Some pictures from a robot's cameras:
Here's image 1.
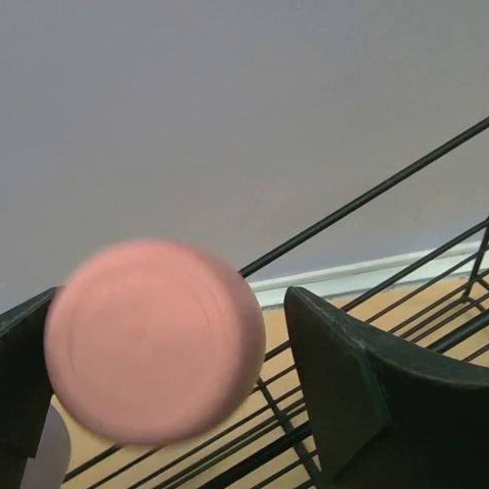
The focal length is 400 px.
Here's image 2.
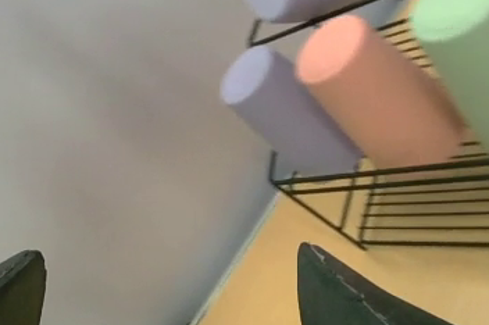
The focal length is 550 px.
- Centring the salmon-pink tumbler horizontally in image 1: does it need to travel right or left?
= right
